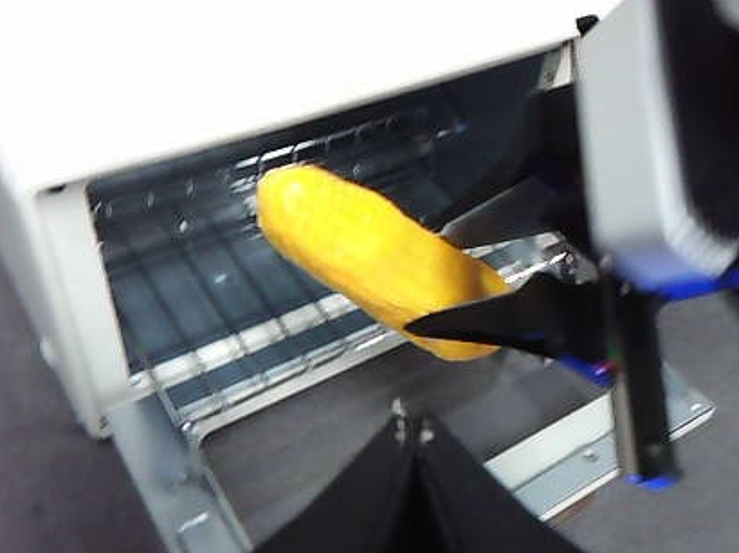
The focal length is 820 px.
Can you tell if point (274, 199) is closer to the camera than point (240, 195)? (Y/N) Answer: Y
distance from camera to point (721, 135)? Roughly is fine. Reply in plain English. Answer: Looks like 19 centimetres.
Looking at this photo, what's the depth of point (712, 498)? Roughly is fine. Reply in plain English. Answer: It's about 46 centimetres away.
